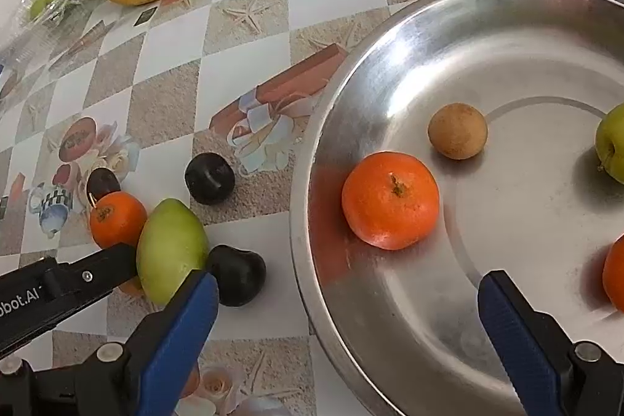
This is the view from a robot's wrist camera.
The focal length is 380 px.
Measure the width of the small brown fruit located at (458, 130) from the image. Round it.
3 cm.

Tell me the distance from the viewpoint to the dark fruit located at (239, 271).
A. 16 cm
B. 97 cm
C. 29 cm
D. 53 cm
A

How far are the dark fruit located at (239, 271) and the small brown fruit located at (458, 130) from each other?
A. 11 cm
B. 8 cm
A

